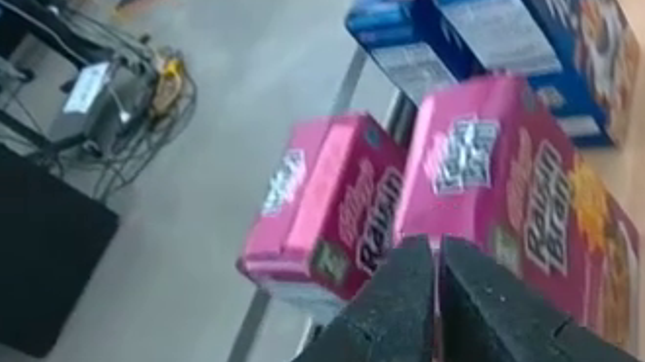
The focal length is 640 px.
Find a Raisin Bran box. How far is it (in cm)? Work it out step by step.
Location: (317, 243)
Opposite edges: (291, 299), (373, 119)
Span in pixels = sqrt((373 - 291)^2 + (299 - 119)^2) = 198 px
Physical span: about 7.8 cm
Distance from the camera = focal length * physical span / span in pixels = 640 * 7.8 / 198 = 25.2 cm
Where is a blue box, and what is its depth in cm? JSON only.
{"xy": [399, 28], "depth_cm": 29.4}
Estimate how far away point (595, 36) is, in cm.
30.3
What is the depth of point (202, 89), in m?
2.884
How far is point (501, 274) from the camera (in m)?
0.089
